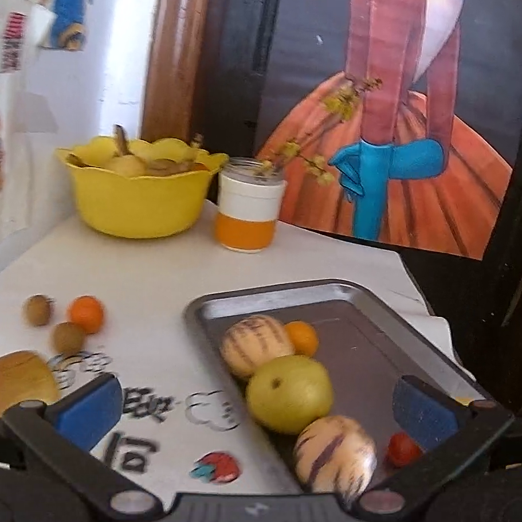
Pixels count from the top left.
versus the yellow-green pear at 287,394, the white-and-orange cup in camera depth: farther
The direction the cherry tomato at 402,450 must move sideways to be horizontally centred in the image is left.
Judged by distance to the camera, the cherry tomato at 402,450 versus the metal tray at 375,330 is closer.
